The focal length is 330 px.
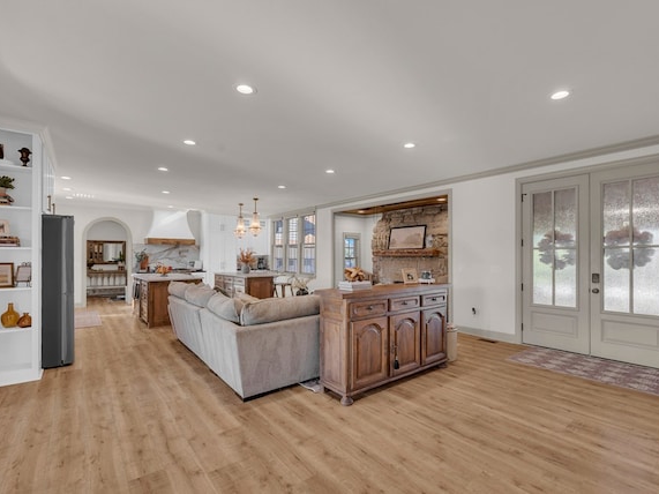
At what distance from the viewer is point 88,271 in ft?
33.6

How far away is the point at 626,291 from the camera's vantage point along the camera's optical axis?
3840mm

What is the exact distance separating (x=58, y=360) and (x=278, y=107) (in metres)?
3.83

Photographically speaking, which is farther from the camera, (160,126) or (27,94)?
(160,126)

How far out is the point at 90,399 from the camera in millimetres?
3118

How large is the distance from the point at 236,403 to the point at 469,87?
3.28 metres

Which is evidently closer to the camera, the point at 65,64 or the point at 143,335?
the point at 65,64

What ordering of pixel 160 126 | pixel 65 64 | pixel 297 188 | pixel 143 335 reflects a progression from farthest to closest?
pixel 297 188 → pixel 143 335 → pixel 160 126 → pixel 65 64

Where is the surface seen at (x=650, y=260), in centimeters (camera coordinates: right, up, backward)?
(368, -15, -367)

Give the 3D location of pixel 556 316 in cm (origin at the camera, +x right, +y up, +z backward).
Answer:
(306, -94, -437)

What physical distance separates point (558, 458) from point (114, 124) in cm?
469

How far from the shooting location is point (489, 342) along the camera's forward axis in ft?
16.1

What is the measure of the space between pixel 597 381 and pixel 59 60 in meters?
5.41

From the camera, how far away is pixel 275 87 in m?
2.66

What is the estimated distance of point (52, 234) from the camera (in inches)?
155

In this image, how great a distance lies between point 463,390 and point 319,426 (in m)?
1.51

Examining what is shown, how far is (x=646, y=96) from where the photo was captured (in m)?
2.66

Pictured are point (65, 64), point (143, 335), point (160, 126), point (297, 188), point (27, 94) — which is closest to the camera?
point (65, 64)

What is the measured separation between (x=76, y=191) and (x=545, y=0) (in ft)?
28.2

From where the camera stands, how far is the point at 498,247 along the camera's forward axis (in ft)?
16.3

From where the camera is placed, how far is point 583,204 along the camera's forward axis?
4160 mm

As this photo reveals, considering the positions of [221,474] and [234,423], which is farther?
[234,423]

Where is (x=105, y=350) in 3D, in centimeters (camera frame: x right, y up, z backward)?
(-306, -142, -472)
